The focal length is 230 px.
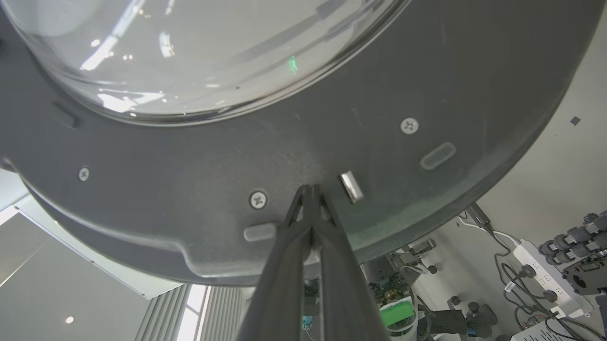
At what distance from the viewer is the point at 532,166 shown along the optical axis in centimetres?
57.2
